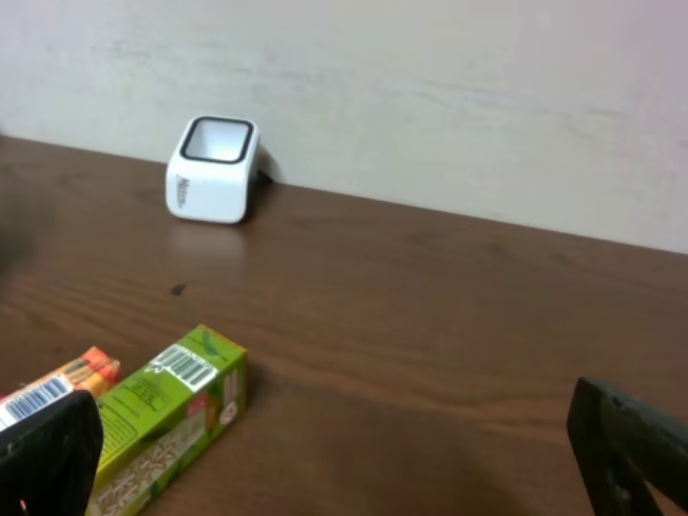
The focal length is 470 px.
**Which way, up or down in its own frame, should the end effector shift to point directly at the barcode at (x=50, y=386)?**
Down.

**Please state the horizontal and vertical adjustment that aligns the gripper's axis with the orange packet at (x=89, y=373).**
4.9 inches left and 3.3 inches down.

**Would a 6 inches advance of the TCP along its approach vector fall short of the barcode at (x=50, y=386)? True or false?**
False.

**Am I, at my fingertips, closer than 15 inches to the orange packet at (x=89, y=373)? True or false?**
True.

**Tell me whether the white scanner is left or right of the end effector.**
Left.

